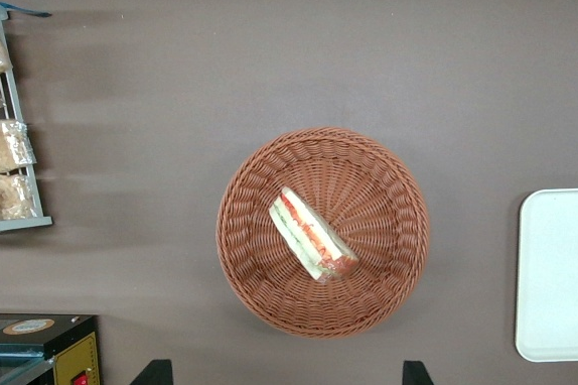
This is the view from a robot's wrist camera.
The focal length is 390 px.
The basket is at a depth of 565 millimetres.
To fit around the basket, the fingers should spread 290 millimetres.
